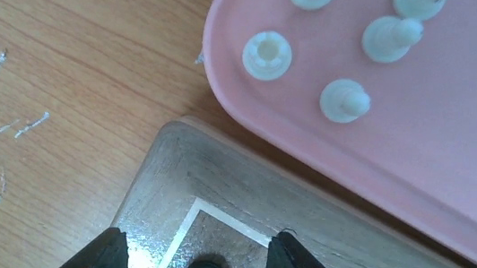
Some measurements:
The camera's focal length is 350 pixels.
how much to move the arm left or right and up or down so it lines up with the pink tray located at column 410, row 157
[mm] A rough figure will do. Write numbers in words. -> right seventy-six millimetres, then up six millimetres
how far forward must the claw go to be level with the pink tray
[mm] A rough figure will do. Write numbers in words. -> forty millimetres
